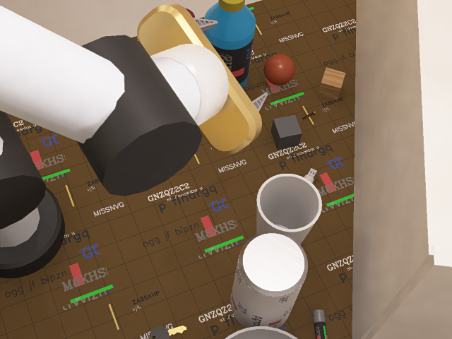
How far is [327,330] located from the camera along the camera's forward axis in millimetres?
748

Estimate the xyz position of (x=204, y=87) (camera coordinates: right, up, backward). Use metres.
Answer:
(-0.018, 0.069, -0.583)

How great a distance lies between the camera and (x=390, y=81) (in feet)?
2.33

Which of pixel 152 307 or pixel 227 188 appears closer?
pixel 152 307

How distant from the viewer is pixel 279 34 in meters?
0.95

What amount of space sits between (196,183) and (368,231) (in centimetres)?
21.4

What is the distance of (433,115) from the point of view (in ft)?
1.89

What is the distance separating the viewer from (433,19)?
2.059 ft

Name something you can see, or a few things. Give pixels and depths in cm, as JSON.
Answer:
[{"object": "ball", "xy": [279, 69], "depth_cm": 87.4}, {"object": "bottle", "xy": [232, 36], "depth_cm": 80.1}]

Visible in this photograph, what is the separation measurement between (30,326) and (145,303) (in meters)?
0.12

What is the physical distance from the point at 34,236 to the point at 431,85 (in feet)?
1.42

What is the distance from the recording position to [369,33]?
86.0 cm

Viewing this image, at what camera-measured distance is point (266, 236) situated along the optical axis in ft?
2.18

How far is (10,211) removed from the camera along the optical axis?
0.65 metres

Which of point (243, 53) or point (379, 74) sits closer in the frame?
point (379, 74)

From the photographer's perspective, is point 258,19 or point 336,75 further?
point 258,19

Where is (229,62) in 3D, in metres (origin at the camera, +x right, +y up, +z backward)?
(0.005, 0.129, -0.838)

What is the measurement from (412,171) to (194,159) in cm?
32.4
